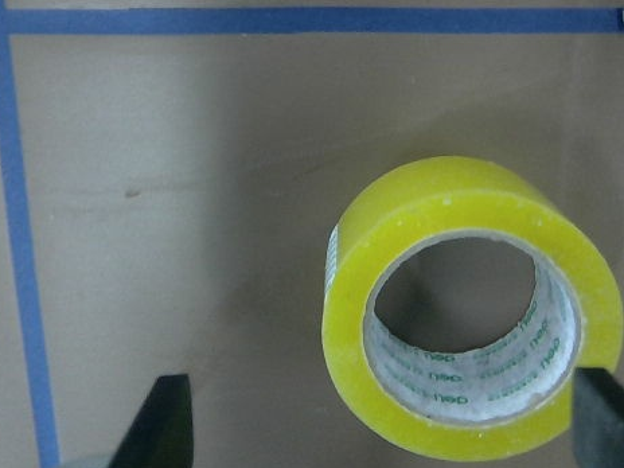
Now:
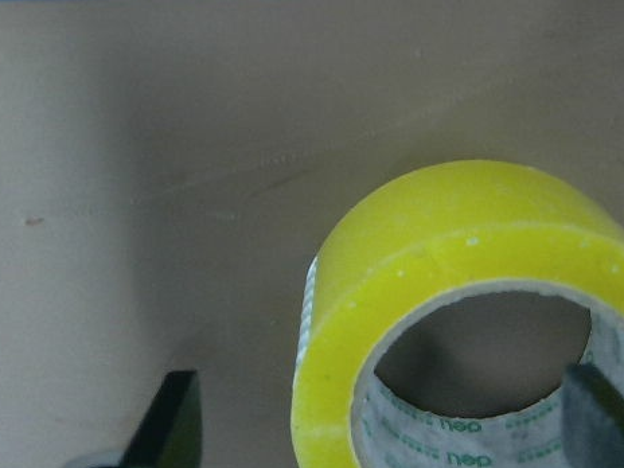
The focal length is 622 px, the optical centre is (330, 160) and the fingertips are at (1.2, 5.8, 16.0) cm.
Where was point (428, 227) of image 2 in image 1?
[417, 193]
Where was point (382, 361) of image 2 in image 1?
[385, 290]
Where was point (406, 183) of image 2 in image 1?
[403, 168]
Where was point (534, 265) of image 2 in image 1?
[487, 219]
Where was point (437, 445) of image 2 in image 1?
[422, 367]
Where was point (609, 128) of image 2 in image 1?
[547, 136]
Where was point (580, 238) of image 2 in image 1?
[517, 201]
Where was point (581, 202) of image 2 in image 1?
[522, 183]
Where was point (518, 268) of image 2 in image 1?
[476, 220]
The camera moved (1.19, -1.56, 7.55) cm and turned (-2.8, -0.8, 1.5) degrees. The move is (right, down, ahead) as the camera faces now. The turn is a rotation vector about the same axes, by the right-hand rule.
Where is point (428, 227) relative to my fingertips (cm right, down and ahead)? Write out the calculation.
Match in image 1: (417, 193)
Lens distortion: small
Corrected for the turn = (417, 193) rotated by (2.8, 0.8, -1.5) degrees = (426, 160)
Shift in y = 160 − 227 = -67 px
Pixels from centre = 160 − 160 = 0 px
Depth = (focal length × move down − pixels from centre × move ahead) / shift = (622 × (-1.56) − 0 × 7.55) / (-67) = (-970.32 − 0) / (-67) = -970.32 / (-67) = 14.5 cm
Right of the camera = (x − centre x) × depth / focal length = (428 − 330) × 14.5 / 622 = 2.3 cm
Down from the camera = (y − centre y) × depth / focal length = (227 − 160) × 14.5 / 622 = 1.6 cm
Offset = (right, down, depth) − fingertips = (2.3, 1.6, 14.5) − (1.2, 5.8, 16.0) = (1.1, -4.2, -1.5) cm
Would the fingertips close on that exact spot? no
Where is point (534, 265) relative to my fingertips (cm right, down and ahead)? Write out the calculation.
Match in image 1: (487, 219)
Lens distortion: small
Corrected for the turn = (487, 219) rotated by (2.8, 0.8, -1.5) degrees = (497, 184)
Shift in y = 184 − 265 = -81 px
Pixels from centre = 184 − 160 = 24 px
Depth = (focal length × move down − pixels from centre × move ahead) / shift = (622 × (-1.56) − 24 × 7.55) / (-81) = (-970.32 − 181.2) / (-81) = -1151.52 / (-81) = 14.2 cm
Right of the camera = (x − centre x) × depth / focal length = (534 − 330) × 14.2 / 622 = 4.7 cm
Down from the camera = (y − centre y) × depth / focal length = (265 − 160) × 14.2 / 622 = 2.4 cm
Offset = (right, down, depth) − fingertips = (4.7, 2.4, 14.2) − (1.2, 5.8, 16.0) = (3.5, -3.4, -1.8) cm
Would the fingertips close on that exact spot? no
